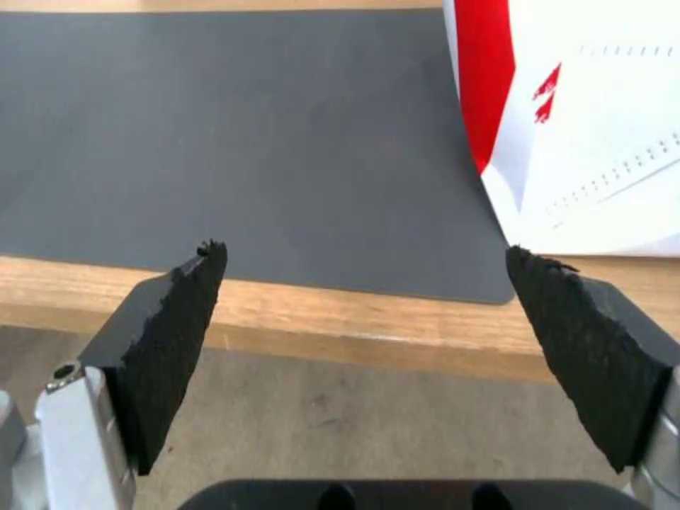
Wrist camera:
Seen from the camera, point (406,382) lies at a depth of 87.6 centimeters.
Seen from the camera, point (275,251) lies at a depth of 22.3 centimeters.
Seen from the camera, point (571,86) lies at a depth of 16.2 centimeters.
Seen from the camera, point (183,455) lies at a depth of 81.2 centimeters.
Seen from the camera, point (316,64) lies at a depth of 36.4 centimeters.
